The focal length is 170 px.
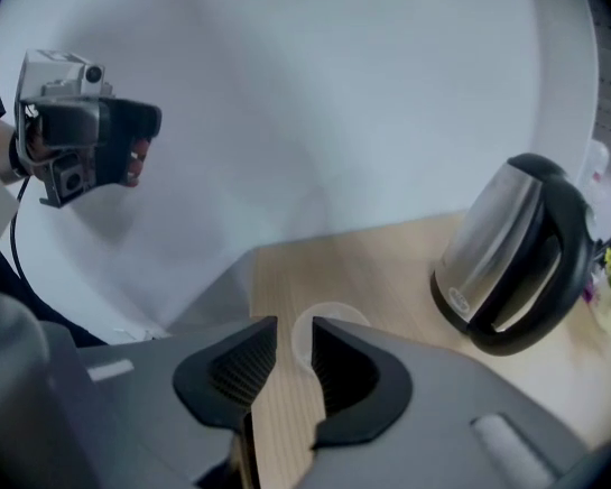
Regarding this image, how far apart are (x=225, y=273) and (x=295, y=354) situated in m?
0.28

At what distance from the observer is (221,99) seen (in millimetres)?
185

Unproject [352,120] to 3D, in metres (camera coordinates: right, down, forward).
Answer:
(0.082, -0.208, 0.241)

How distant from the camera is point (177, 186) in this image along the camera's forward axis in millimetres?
249

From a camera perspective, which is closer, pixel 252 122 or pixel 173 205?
pixel 252 122

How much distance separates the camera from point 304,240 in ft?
1.21

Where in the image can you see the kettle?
(509, 258)

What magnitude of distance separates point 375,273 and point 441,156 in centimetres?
31.7

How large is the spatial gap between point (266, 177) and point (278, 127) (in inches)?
3.42

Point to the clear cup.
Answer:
(341, 313)

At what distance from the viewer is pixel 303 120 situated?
0.757 feet

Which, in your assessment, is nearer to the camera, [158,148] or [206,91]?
[206,91]

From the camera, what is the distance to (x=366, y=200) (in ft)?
1.13

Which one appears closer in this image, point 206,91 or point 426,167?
point 206,91

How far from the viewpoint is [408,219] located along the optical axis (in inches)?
15.68

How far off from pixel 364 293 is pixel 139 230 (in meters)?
0.47

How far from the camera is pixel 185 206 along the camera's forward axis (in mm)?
274

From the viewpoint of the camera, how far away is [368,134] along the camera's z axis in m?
0.26

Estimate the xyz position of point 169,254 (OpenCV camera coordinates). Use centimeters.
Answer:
(-31.2, 2.5, 32.5)
